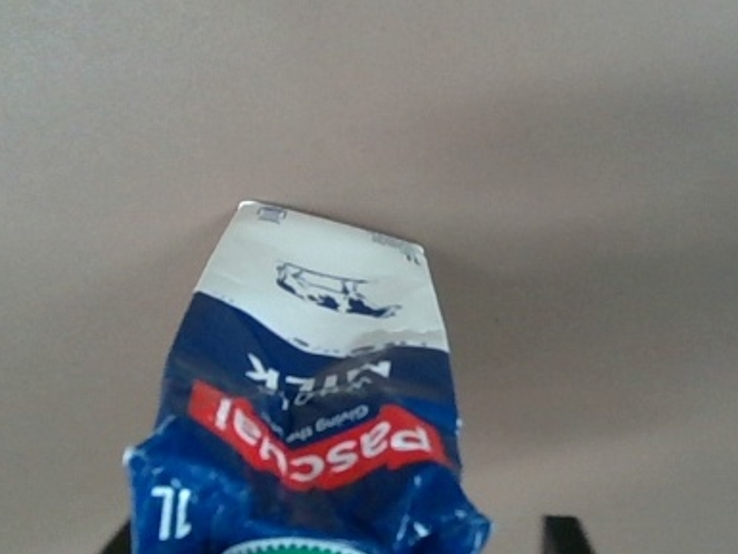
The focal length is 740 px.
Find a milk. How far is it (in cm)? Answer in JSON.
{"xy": [301, 424], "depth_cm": 15.8}
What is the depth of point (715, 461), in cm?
34.0
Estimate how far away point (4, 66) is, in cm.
26.9
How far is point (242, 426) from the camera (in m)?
0.140
